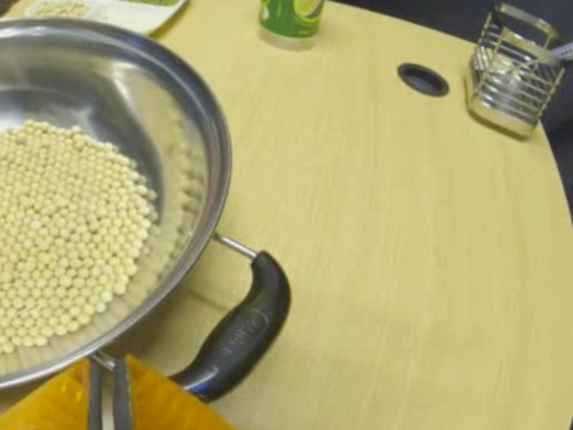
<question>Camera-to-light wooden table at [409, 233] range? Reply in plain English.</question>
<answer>The camera is 0.301 m from the light wooden table at [409, 233].</answer>
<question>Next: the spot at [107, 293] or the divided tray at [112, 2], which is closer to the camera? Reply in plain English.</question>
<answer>The spot at [107, 293] is closer.</answer>
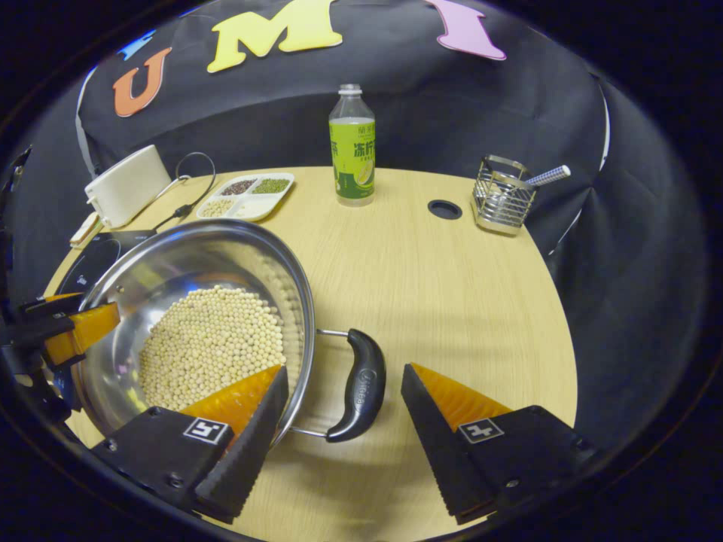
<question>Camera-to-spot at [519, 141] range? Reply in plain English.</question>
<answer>The camera is 0.435 m from the spot at [519, 141].</answer>
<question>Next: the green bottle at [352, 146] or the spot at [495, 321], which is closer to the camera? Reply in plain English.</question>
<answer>The spot at [495, 321] is closer.</answer>
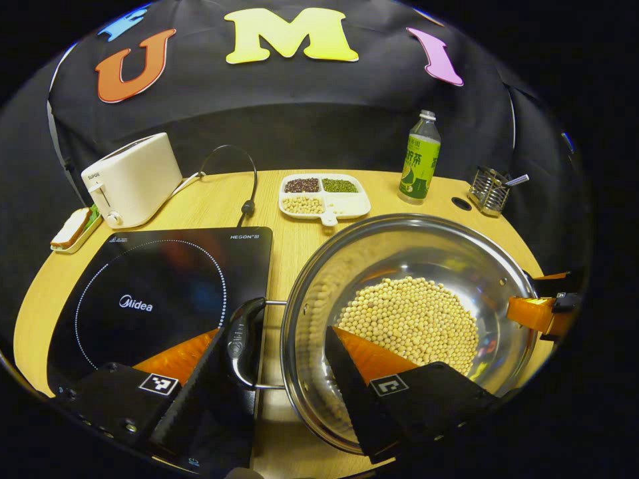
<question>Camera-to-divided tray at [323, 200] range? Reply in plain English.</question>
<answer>The camera is 0.345 m from the divided tray at [323, 200].</answer>
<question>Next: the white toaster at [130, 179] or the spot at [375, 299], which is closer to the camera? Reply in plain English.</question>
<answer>The spot at [375, 299] is closer.</answer>
